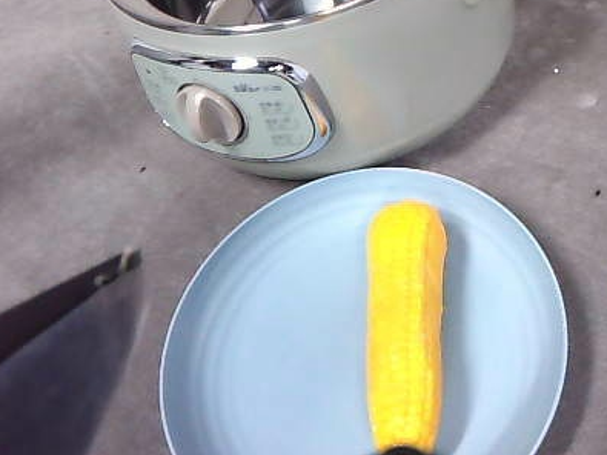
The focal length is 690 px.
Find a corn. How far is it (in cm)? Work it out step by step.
Position in the image: (407, 240)
Edge pixels: (407, 202), (407, 445)
Span in the image = 445 - 202 = 243 px
True span ≈ 11.9 cm
Depth = focal length × true span / span in the image = 690 × 11.9 / 243 = 33.8 cm
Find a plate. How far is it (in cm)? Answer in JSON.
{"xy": [265, 417], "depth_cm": 33.5}
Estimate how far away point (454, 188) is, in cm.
38.5
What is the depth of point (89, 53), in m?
0.576
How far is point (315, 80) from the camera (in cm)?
35.2
